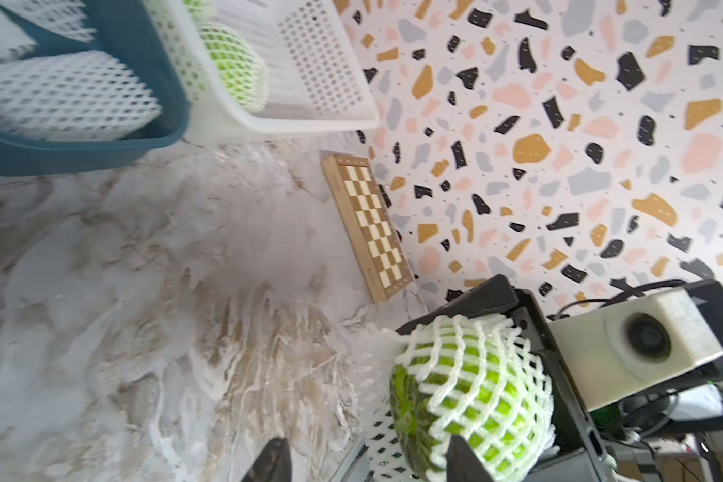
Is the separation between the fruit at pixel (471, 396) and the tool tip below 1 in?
no

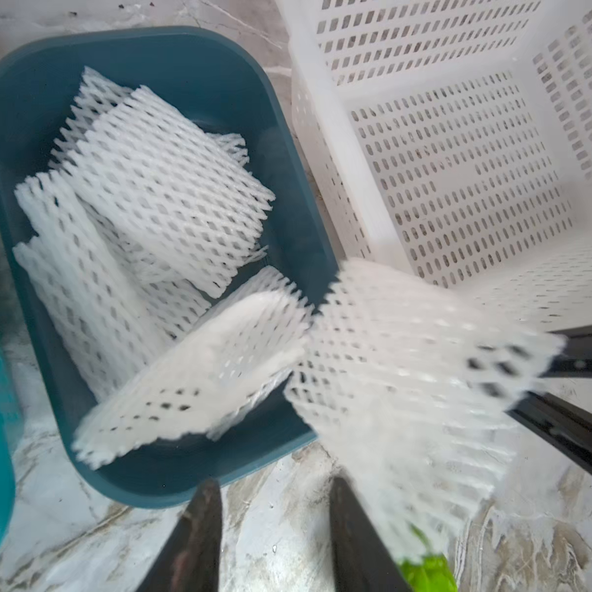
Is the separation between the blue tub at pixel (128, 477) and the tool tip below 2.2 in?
no

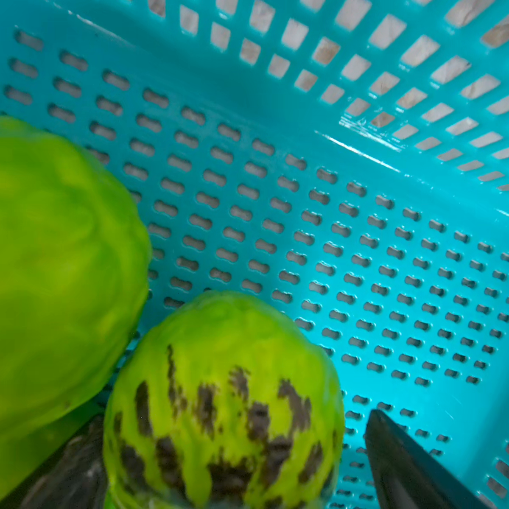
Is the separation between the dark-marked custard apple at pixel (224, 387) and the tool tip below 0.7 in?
no

